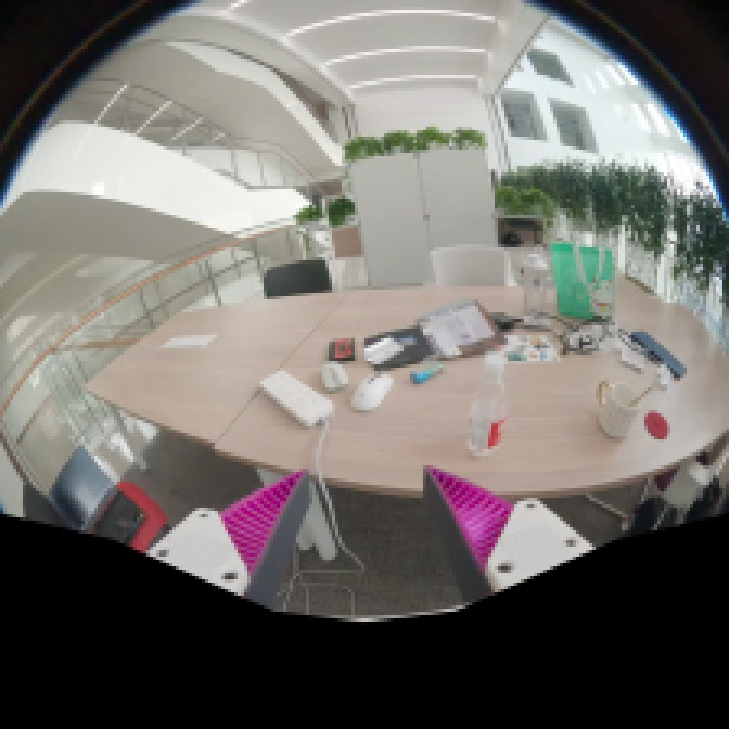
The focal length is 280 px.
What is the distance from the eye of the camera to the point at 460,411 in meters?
0.536

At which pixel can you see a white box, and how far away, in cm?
(297, 398), 60.3 cm

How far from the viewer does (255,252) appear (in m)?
4.191

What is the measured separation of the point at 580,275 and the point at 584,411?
53.7 centimetres

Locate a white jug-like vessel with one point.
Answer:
(619, 401)

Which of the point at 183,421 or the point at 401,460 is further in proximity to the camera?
the point at 183,421

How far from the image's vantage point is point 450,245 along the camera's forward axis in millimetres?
2878

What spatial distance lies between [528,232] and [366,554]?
3542 mm

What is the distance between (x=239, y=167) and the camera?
3440 millimetres

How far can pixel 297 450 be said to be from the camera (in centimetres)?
50.3

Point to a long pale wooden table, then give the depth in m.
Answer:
[229, 366], 0.849 m

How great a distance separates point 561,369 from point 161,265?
3615 mm

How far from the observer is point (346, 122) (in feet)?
16.299

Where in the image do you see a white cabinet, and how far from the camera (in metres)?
[418, 203], 2.710 metres

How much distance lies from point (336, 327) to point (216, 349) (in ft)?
1.567

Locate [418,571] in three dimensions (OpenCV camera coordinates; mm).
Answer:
(237, 951, 1021)

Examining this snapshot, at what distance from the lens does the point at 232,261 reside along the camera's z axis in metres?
3.781

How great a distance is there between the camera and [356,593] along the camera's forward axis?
37.64 inches

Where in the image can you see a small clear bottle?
[496, 408]

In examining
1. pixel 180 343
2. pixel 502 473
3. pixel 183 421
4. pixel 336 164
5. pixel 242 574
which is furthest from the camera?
pixel 336 164

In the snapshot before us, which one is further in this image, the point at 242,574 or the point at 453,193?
the point at 453,193

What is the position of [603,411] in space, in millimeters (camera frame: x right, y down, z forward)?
(467, 96, 401)
